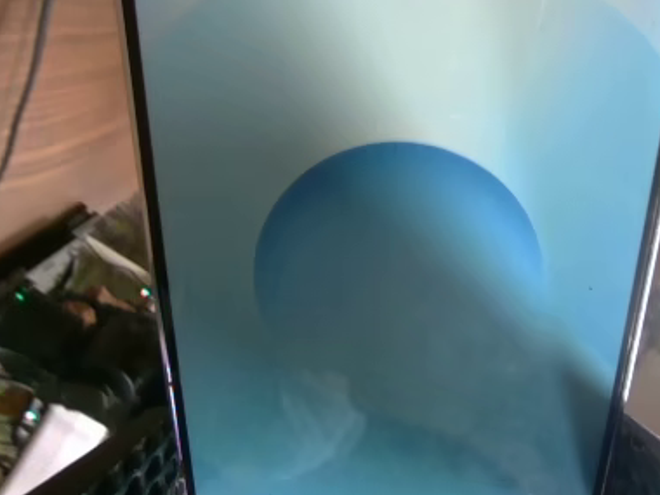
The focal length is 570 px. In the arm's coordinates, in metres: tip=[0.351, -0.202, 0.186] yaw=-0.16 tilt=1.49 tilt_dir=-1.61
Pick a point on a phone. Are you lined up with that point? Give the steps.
Phone: at (407, 80)
Going straight down, the gripper lands: left of the picture
Offset right in the picture ≈ 0.049 m
Offset up in the picture ≈ 0.008 m
Picture right, in the arm's axes = (cos(yaw), sin(yaw)) = (cos(-0.16), sin(-0.16)) = (0.987, -0.159)
Picture up, in the arm's axes = (-sin(yaw), cos(yaw)) = (0.159, 0.987)
Move = offset right · picture right + offset up · picture up = 0.049 · (0.987, -0.159) + 0.008 · (0.159, 0.987) = (0.050, 0.000) m
Target = tip + move = (0.351, -0.202) + (0.050, 0.000) = (0.401, -0.202) m
Distance to move = √(0.050² + 0.000²) = 0.050 m
Lined up (within 0.02 m)? 0.050 ≥ 0.02, so no
